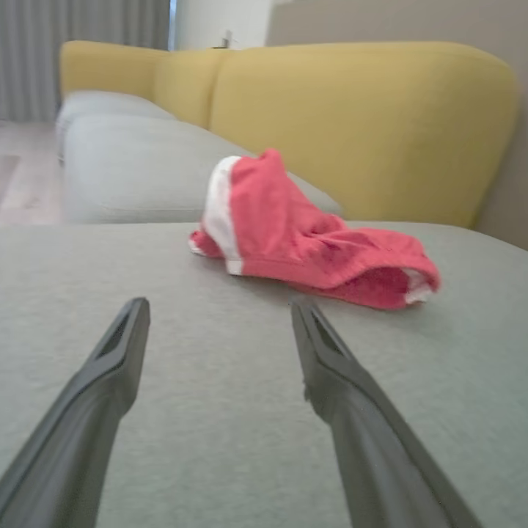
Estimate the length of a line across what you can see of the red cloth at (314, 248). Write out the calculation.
Real size ≈ 19.5 cm
Opposite edges: (209, 186), (408, 304)
Apparent size = sqrt((408 - 209)^2 + (304 - 186)^2) = 231 px
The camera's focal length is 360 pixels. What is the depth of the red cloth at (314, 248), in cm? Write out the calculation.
Distance from the camera = focal length * real size / apparent size = 360 * 19.5 / 231 = 30.4 cm
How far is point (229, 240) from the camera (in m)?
0.302
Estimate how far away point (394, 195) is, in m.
0.761
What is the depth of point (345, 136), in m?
0.842
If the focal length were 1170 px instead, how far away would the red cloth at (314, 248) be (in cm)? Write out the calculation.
Distance from the camera = focal length * real size / apparent size = 1170 * 19.5 / 231 = 98.8 cm
